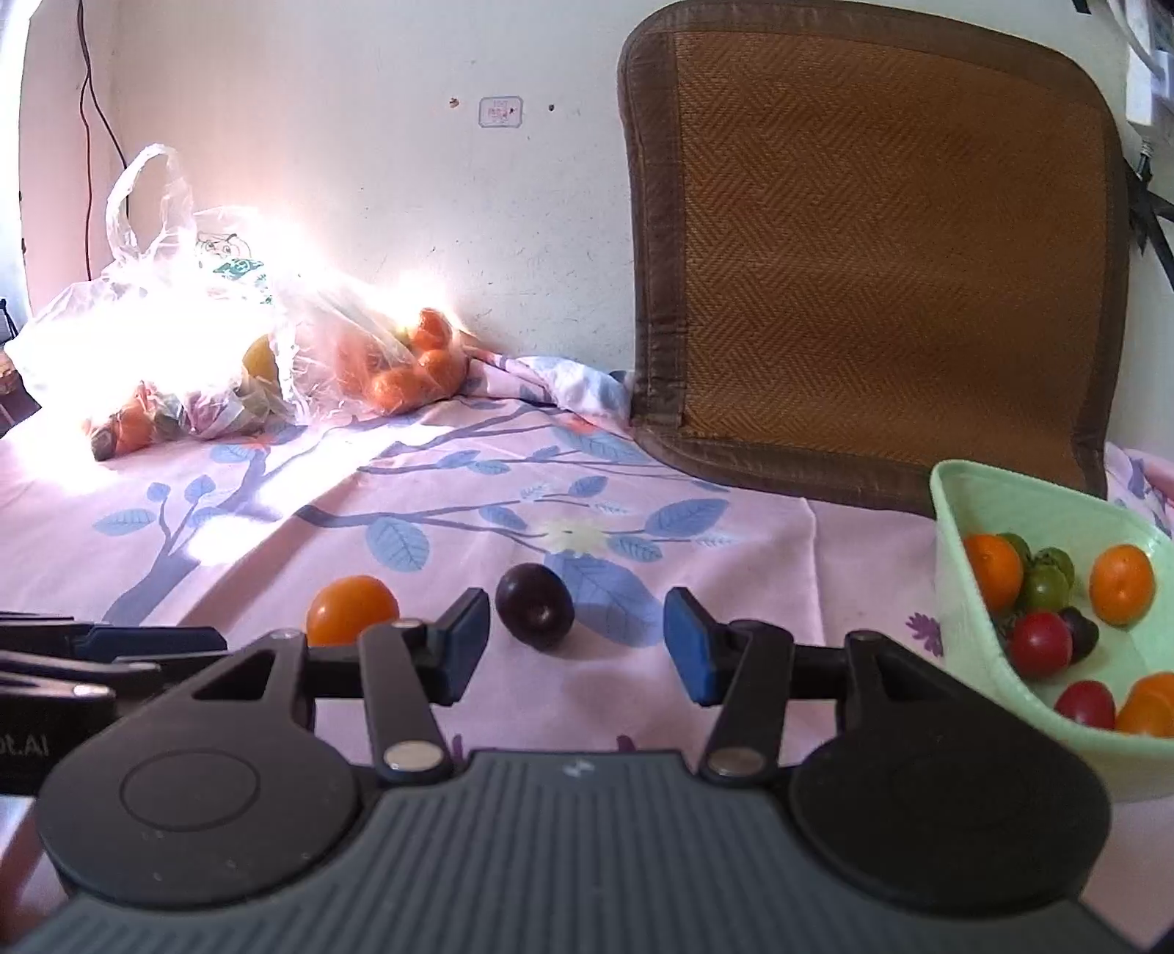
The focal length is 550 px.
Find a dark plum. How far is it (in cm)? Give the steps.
Position in the image: (534, 606)
Opposite edges: (501, 577), (568, 633)
Size in pixels = √((568 − 501)² + (633 − 577)²) = 87 px
Real size ≈ 2.9 cm
Depth = focal length × real size / size in pixels = 550 × 2.9 / 87 = 18.3 cm
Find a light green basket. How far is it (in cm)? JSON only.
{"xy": [987, 665], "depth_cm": 11.0}
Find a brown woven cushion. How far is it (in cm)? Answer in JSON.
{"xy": [874, 293], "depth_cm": 30.2}
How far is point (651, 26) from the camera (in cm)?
26.6
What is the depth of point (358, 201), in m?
0.391
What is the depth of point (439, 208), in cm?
37.9
